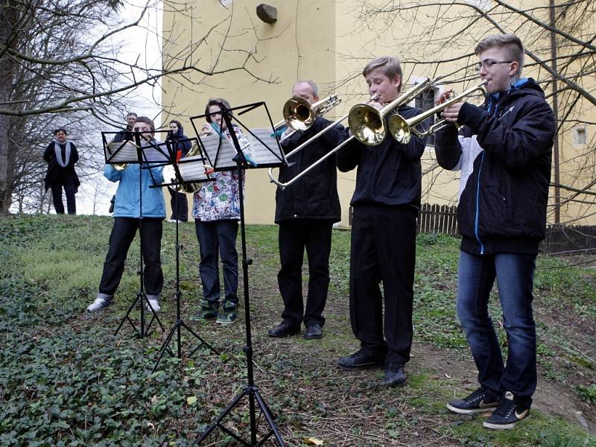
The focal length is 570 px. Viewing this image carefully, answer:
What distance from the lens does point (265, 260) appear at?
371 inches

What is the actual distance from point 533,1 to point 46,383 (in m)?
14.0

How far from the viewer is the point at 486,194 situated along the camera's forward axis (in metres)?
3.34

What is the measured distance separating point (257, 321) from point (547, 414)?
2.88m

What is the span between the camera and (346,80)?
7312mm

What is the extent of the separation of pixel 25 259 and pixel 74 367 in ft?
15.7

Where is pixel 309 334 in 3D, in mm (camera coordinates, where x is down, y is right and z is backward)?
(975, 102, -5004)

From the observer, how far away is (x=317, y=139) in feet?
15.8

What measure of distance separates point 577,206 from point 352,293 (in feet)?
44.1

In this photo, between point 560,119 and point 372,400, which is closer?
point 372,400

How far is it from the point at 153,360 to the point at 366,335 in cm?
168

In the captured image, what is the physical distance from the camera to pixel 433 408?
3689 millimetres

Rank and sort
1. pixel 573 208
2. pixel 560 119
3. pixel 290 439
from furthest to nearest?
pixel 573 208 > pixel 560 119 > pixel 290 439

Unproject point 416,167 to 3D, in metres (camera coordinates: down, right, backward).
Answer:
(-0.40, 0.85, -4.06)

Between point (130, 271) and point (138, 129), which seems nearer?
point (138, 129)

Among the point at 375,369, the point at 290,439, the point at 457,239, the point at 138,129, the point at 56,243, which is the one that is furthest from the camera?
the point at 457,239

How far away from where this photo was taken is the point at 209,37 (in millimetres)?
15148

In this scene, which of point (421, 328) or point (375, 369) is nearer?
point (375, 369)

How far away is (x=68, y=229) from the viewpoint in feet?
37.5

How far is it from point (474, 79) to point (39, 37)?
17.8 ft

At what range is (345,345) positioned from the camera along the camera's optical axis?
4945 millimetres

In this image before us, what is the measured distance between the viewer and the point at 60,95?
10109 millimetres

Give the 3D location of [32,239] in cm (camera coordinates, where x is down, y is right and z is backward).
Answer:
(29, -485, -1037)
